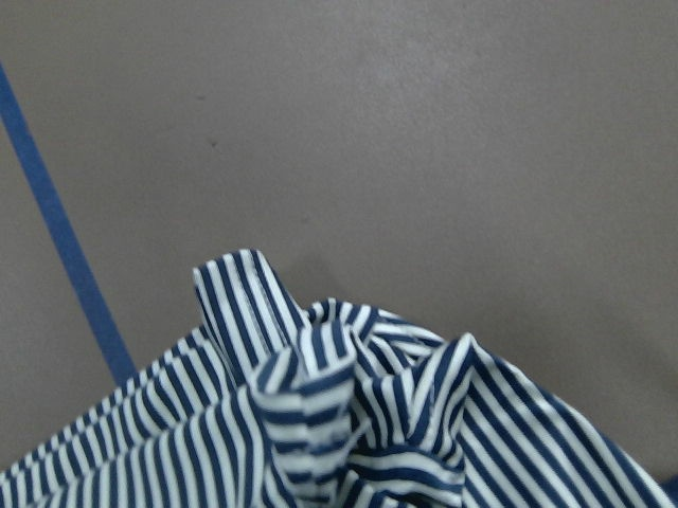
[request] Quick one: depth of the spot at pixel (x=585, y=396)?
A. 76 mm B. 37 mm C. 158 mm D. 329 mm
[reply] C. 158 mm
[request] Quick one: depth of the spot at pixel (x=158, y=298)?
A. 112 mm B. 191 mm C. 328 mm
[reply] B. 191 mm
[request] Quick one: depth of the spot at pixel (x=132, y=446)?
A. 110 mm B. 173 mm C. 44 mm D. 70 mm
[reply] B. 173 mm
[request] Quick one: depth of the spot at pixel (x=624, y=19)?
A. 96 mm B. 179 mm C. 52 mm D. 334 mm
[reply] B. 179 mm
[request] Quick one: depth of the spot at pixel (x=572, y=112)?
A. 176 mm B. 81 mm C. 380 mm D. 38 mm
[reply] A. 176 mm
